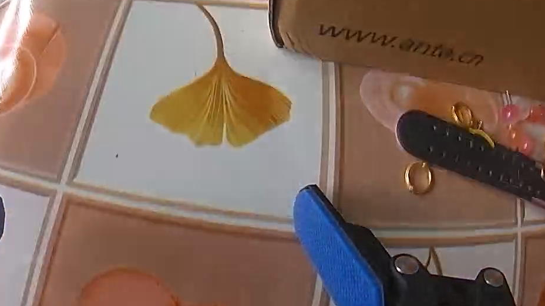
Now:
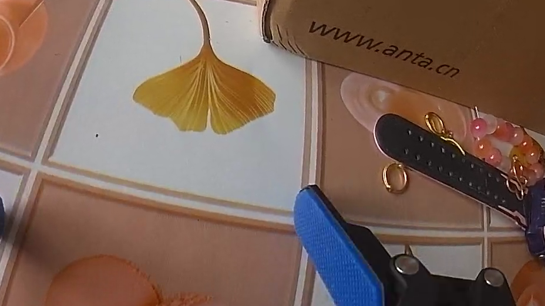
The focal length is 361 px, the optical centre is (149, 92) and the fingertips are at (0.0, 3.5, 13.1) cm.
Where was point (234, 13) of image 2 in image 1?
[247, 20]
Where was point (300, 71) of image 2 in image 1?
[317, 74]
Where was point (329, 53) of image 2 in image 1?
[343, 53]
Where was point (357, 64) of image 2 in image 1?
[375, 62]
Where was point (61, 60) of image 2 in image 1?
[81, 83]
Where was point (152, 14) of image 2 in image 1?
[165, 30]
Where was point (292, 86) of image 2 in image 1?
[308, 91]
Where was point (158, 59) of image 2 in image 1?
[172, 75]
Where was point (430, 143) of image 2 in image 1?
[457, 137]
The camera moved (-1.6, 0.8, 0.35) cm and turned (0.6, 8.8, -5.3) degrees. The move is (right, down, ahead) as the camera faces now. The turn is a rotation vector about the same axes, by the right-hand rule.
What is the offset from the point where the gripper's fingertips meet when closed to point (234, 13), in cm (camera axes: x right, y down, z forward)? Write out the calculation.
Match in image 1: (247, 20)
Lens distortion: small
Corrected for the turn = (247, 20) rotated by (-0.6, -8.8, 5.3) degrees = (195, 33)
Parallax in x = 195 - 234 = -39 px
Pixels from centre = 195 - 149 = 46 px
Depth = (focal length · move right - pixels from centre · move ahead) / parallax = (361 · (-1.6) - 46 · 0.35) / (-39) = (-577.6 - 16.1) / (-39) = -593.7 / (-39) = 15.2 cm
Right of the camera ≈ 3.7 cm
Down from the camera ≈ -3.5 cm
Offset = (right, down, depth) - fingertips = (3.7, -3.5, 15.2) - (0.0, 3.5, 13.1) = (3.7, -7.0, 2.1) cm
Between the fingers? no
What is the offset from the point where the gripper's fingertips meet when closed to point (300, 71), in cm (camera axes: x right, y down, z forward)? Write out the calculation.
Match in image 1: (317, 74)
Lens distortion: large, but it has little effect on this depth
Corrected for the turn = (317, 74) rotated by (-0.6, -8.8, 5.3) degrees = (254, 91)
Parallax in x = 254 - 300 = -46 px
Pixels from centre = 254 - 149 = 105 px
Depth = (focal length · move right - pixels from centre · move ahead) / parallax = (361 · (-1.6) - 105 · 0.35) / (-46) = (-577.6 - 36.75) / (-46) = -614.35 / (-46) = 13.4 cm
Right of the camera ≈ 6.0 cm
Down from the camera ≈ -0.9 cm
Offset = (right, down, depth) - fingertips = (6.0, -0.9, 13.4) - (0.0, 3.5, 13.1) = (6.0, -4.4, 0.3) cm
Between the fingers? no
